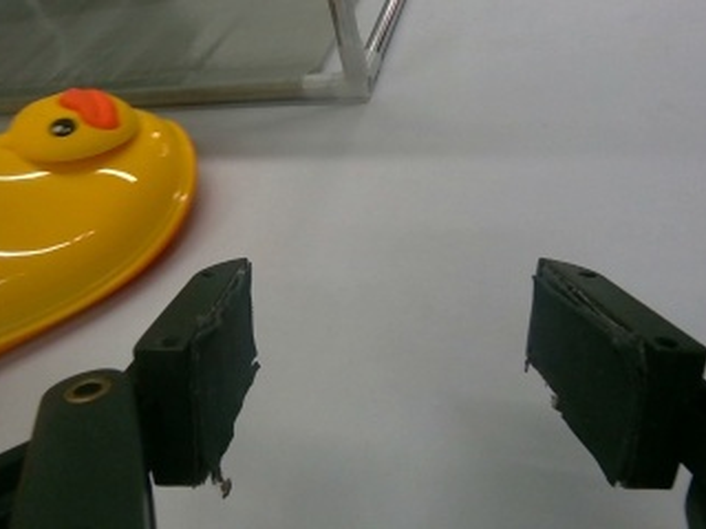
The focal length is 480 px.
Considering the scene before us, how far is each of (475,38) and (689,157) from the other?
11.9cm

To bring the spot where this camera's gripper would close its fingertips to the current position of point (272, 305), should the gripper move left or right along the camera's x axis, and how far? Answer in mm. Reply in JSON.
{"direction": "left", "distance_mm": 36}

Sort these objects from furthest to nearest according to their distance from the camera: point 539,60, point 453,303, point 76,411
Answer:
point 539,60 → point 453,303 → point 76,411

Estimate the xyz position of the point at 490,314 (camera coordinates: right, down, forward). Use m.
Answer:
(0.043, 0.015, 0.148)

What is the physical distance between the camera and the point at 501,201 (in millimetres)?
174

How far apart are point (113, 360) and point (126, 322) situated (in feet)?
0.050

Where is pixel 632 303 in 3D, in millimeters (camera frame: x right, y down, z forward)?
(45, 6, 77)

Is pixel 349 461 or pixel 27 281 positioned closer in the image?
pixel 349 461

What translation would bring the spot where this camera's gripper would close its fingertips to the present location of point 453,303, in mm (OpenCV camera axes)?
(24, 6, 41)

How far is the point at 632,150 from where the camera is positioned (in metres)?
0.174

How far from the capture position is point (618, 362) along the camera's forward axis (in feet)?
0.230

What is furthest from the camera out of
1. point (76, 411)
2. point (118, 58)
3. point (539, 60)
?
point (118, 58)

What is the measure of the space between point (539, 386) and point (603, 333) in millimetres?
64

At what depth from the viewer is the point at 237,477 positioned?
13.5cm

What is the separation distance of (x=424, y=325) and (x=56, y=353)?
0.136 metres

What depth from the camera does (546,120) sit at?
0.636ft

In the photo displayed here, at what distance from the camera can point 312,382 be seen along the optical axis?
147mm

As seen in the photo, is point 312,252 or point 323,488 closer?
point 323,488

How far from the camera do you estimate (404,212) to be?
180 millimetres

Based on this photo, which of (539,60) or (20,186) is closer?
(20,186)

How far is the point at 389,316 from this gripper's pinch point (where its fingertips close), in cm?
4.4

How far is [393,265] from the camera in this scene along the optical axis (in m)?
0.167

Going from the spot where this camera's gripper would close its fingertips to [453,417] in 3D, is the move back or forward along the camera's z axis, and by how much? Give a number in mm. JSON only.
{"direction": "forward", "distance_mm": 20}

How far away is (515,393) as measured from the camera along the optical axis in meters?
0.132

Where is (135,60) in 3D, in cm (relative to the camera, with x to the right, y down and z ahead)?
(-13.9, -13.1, 30.4)

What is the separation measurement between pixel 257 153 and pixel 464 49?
0.114 meters

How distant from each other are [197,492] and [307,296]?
0.068m
